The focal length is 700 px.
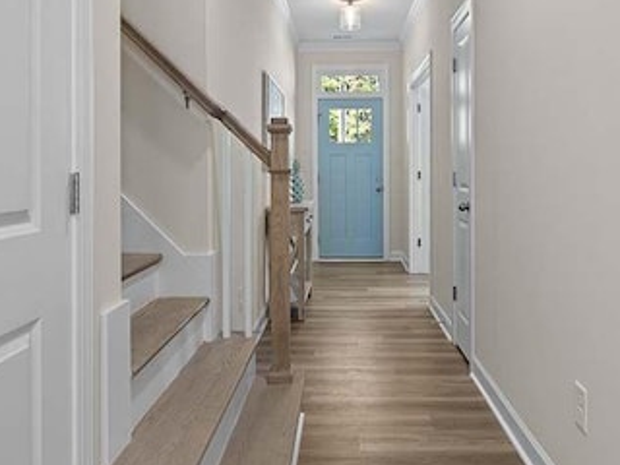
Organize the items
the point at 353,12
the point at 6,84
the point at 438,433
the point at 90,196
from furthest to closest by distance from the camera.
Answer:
1. the point at 353,12
2. the point at 438,433
3. the point at 90,196
4. the point at 6,84

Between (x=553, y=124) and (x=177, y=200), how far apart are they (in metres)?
1.59

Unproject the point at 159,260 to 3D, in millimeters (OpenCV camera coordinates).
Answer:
(-590, 107, 2810)

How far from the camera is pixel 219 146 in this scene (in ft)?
9.83

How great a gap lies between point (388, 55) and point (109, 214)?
6.79 metres

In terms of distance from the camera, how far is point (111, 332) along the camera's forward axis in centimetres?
173

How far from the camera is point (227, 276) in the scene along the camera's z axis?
291 centimetres

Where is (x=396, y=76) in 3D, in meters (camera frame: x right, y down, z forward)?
(1.02, -1.84, 8.09)

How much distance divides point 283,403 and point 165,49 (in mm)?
1609

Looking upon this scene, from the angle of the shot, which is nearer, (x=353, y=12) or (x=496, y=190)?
(x=496, y=190)

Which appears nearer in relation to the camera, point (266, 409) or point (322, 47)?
point (266, 409)

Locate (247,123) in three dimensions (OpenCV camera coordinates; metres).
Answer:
(-0.39, -0.68, 4.33)

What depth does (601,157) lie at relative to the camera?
1.88 metres

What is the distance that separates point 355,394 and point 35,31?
256 cm

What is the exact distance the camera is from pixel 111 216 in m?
1.78

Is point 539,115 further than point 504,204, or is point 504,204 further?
point 504,204

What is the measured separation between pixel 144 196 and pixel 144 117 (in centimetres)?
35

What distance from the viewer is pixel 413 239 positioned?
24.3ft

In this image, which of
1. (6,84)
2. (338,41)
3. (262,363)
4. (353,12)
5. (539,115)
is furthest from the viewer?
(338,41)

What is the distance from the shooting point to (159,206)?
3.05 meters

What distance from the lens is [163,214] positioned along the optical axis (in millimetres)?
3044

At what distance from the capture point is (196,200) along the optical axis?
3020 millimetres

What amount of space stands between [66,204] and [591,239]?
1405 mm
